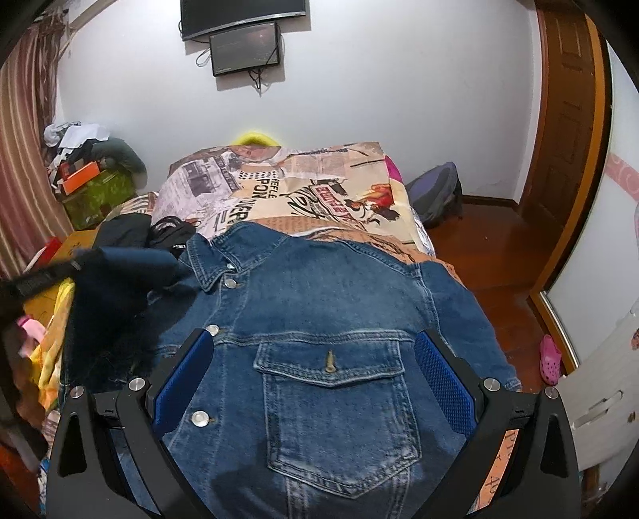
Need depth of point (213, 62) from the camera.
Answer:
37.9 in or so.
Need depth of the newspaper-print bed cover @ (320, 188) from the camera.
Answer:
27.3 in or so.
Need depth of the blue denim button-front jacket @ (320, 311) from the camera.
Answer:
10.9 in or so.
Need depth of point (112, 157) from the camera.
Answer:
44.6 in or so.
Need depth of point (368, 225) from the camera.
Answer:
21.6 in or so.
